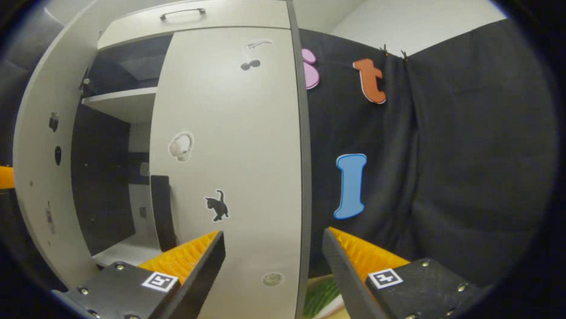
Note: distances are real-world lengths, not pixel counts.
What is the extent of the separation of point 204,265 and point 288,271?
0.273m

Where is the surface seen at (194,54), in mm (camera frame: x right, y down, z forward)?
(-161, -219, 281)

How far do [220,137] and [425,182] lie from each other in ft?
3.175

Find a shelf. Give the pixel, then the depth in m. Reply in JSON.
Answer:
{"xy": [120, 106], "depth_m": 0.334}

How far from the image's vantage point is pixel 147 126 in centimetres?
52.2

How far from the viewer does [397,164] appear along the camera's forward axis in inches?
31.75

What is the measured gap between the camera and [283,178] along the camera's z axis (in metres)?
0.306

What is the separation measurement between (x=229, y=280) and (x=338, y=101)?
0.779m

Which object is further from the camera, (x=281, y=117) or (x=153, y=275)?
(x=281, y=117)

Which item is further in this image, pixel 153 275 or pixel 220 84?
pixel 220 84

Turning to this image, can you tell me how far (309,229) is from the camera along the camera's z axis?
313 mm

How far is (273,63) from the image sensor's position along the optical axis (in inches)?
12.34

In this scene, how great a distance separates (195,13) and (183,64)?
0.612ft

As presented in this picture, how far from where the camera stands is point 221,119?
287 mm

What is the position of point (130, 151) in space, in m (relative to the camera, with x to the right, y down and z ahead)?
(-0.505, -0.024, 0.497)

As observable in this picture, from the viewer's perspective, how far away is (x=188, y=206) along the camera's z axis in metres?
0.268

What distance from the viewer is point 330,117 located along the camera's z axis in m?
0.746

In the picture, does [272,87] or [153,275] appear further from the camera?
[272,87]
